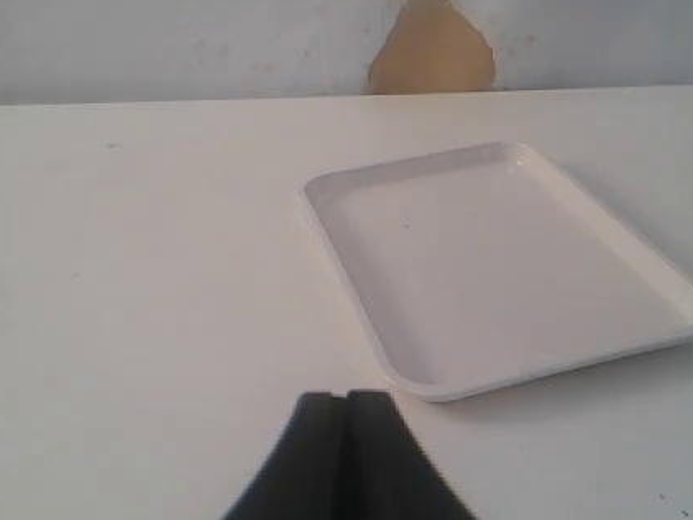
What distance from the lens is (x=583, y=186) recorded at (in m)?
0.54

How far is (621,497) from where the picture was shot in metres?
0.35

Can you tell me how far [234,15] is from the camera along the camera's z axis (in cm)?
69.8

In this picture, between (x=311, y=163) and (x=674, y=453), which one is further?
(x=311, y=163)

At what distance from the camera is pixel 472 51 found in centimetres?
72.8

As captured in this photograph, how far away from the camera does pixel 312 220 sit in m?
0.52

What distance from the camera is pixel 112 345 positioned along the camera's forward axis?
0.45 metres

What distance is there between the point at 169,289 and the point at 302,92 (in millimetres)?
314

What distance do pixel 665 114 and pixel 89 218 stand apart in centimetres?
46.9

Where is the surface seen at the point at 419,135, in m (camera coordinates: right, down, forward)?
(0.060, -0.103, 0.664)

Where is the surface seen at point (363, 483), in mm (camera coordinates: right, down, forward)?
(2, 25, 92)

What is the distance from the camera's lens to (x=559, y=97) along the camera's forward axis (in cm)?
71.9

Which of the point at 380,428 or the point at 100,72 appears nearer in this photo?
the point at 380,428

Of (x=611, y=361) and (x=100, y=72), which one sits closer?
(x=611, y=361)

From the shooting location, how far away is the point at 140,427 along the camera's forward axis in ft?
1.28

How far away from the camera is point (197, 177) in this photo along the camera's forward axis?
0.61 meters

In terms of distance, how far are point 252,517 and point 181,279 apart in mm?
424

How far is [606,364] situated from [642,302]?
0.06m

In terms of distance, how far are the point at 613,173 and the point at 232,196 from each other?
0.910ft

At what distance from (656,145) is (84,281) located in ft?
1.42

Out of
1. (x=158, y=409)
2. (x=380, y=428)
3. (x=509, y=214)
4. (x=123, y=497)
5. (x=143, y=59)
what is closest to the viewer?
(x=380, y=428)

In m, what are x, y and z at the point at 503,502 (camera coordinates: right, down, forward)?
(0.066, 0.101, 0.347)

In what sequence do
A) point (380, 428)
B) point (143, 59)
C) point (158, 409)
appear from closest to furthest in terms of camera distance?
point (380, 428)
point (158, 409)
point (143, 59)
